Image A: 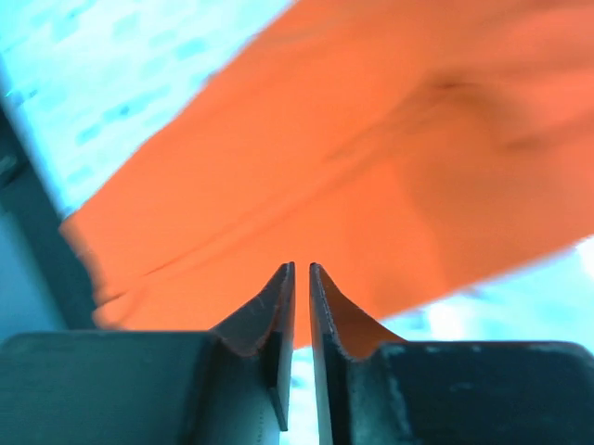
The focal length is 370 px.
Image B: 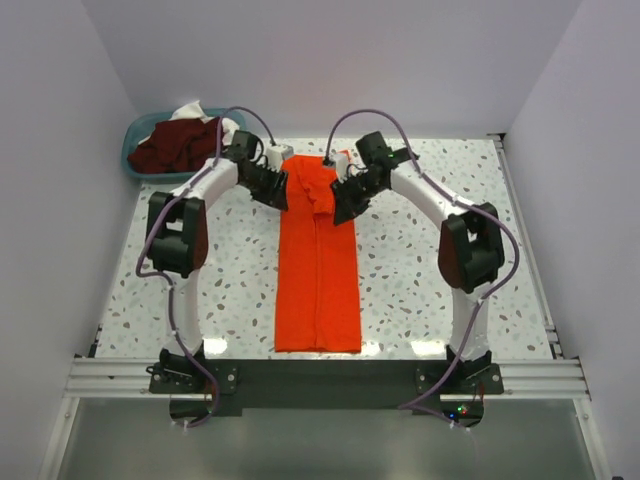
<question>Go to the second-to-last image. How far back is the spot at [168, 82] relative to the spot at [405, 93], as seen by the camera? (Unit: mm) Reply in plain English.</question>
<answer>Seen from the camera, the spot at [168, 82] lies further off than the spot at [405, 93] by about 77 millimeters.</answer>
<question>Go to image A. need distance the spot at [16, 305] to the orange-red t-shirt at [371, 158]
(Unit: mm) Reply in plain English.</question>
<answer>The straight-line distance between the spot at [16, 305] and the orange-red t-shirt at [371, 158] is 528 millimeters.</answer>
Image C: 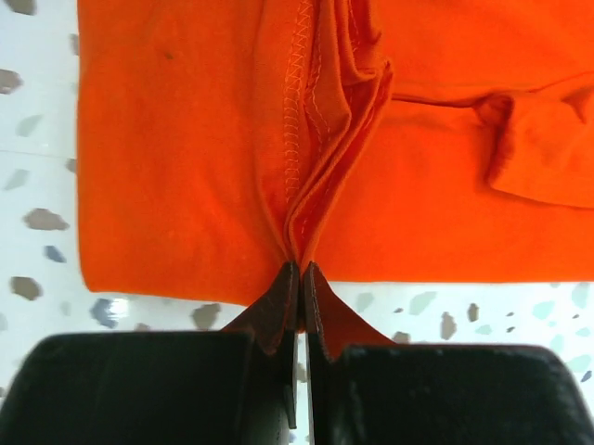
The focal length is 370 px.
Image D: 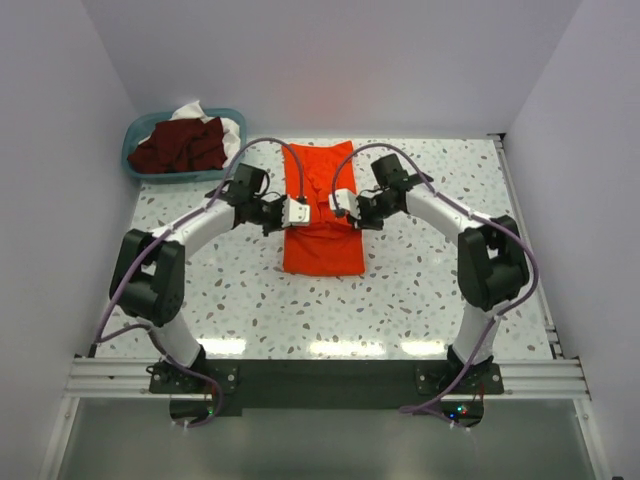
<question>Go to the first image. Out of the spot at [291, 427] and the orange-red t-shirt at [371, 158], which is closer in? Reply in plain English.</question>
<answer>Of the two, the spot at [291, 427] and the orange-red t-shirt at [371, 158], the one nearest the camera is the orange-red t-shirt at [371, 158].</answer>
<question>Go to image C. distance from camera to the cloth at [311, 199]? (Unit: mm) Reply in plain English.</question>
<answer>The camera sees the cloth at [311, 199] at a depth of 157 millimeters.</answer>
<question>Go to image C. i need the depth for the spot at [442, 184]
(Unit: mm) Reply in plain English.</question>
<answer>The camera is separated from the spot at [442, 184] by 220 millimeters.</answer>
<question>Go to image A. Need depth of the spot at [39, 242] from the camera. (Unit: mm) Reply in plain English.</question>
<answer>Relative to the camera, the spot at [39, 242] sits at a depth of 428 millimeters.</answer>
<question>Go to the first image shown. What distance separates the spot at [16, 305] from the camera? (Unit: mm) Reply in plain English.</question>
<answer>The distance from the camera to the spot at [16, 305] is 490 millimeters.</answer>
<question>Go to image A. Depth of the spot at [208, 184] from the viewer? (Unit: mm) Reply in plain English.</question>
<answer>Relative to the camera, the spot at [208, 184] sits at a depth of 293 millimeters.</answer>
